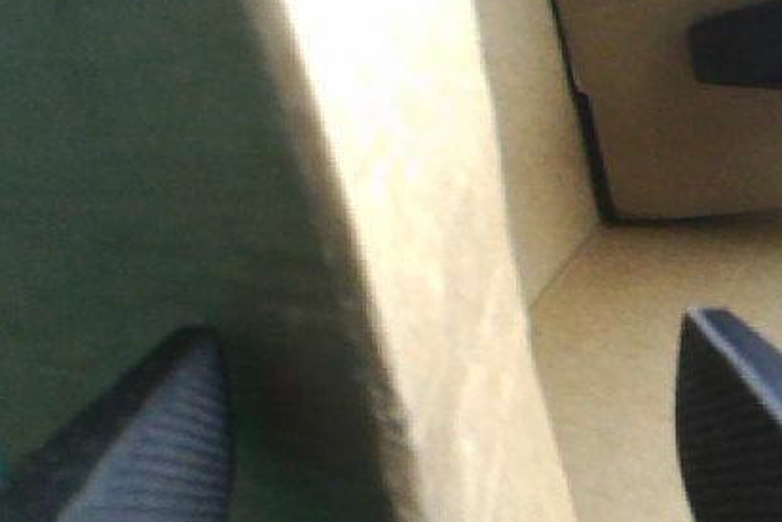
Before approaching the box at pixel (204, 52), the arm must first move 2.9 centimeters left and 4.3 centimeters up.
